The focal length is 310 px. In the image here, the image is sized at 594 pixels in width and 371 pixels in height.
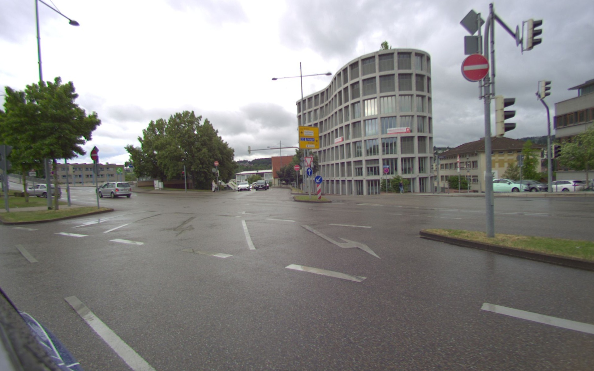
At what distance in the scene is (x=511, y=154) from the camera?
68.9m

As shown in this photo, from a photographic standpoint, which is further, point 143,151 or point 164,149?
point 143,151

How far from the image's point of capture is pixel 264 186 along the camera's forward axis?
46.8 metres

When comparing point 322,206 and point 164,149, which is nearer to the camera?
point 322,206

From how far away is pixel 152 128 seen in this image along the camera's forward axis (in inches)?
1978

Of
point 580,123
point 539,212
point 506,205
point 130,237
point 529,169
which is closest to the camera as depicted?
point 130,237

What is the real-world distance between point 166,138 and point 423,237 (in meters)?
43.1

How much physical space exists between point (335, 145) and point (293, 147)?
105ft

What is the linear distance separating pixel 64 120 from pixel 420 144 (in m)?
53.5

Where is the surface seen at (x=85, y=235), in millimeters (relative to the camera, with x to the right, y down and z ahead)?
(-6450, 1542, 9628)

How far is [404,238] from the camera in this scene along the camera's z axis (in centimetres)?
784

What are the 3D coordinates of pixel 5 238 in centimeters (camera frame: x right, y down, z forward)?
(-880, 162, 947)

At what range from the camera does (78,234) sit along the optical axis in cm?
996

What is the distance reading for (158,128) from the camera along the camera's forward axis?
50.0 metres

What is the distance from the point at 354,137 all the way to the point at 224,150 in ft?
81.0

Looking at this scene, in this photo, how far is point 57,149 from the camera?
16.0 metres

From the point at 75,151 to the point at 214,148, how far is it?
31231mm

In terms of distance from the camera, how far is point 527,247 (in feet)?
19.4

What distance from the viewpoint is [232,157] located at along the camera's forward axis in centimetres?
5756

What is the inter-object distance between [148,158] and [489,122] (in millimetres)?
52071

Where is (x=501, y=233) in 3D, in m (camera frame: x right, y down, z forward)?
(4.92, 1.12, 7.28)

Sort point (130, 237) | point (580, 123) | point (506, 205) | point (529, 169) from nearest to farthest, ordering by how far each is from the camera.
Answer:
point (130, 237), point (506, 205), point (580, 123), point (529, 169)

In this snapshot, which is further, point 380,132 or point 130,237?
point 380,132
